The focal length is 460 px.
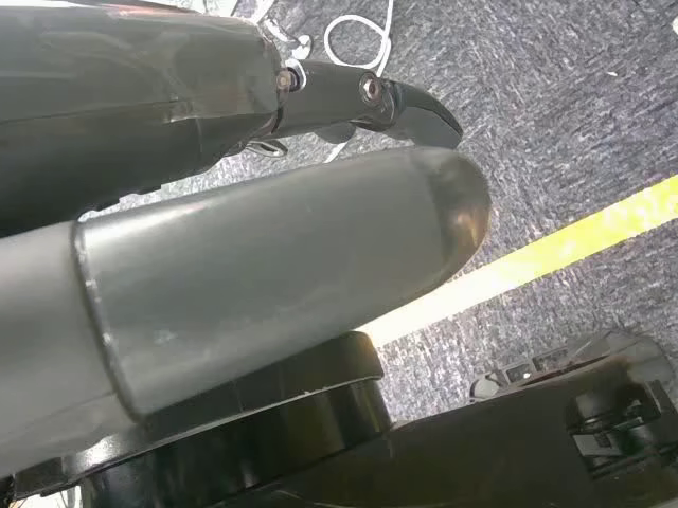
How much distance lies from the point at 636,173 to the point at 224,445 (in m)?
0.58

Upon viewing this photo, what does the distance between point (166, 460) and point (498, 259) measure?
57.4 cm

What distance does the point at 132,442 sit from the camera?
0.12 m

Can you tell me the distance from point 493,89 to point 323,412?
0.63m

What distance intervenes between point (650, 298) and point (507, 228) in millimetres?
185

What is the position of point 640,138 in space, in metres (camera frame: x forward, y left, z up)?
(0.535, -0.353, 0.136)

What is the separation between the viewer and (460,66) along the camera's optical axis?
688mm

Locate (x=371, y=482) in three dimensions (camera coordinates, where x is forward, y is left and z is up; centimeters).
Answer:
(12.9, -0.9, -6.5)

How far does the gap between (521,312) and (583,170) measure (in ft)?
0.64

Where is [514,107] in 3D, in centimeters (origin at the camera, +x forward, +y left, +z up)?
(63.0, -24.1, 20.2)

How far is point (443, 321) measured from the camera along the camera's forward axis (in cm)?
67.3

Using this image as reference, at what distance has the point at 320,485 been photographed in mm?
124

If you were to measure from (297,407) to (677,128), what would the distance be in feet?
1.90

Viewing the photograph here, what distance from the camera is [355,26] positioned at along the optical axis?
32.04 inches

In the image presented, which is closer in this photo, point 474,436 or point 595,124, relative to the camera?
point 474,436

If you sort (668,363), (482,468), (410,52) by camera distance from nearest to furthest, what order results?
(482,468) → (668,363) → (410,52)

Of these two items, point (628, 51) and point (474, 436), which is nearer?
point (474, 436)

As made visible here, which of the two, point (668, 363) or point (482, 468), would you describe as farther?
point (668, 363)

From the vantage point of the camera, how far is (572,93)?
586 mm

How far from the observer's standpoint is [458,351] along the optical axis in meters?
0.66

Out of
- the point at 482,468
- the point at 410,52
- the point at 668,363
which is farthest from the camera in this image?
the point at 410,52

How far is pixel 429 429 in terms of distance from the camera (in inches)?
5.74

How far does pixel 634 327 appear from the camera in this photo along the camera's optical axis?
528 mm
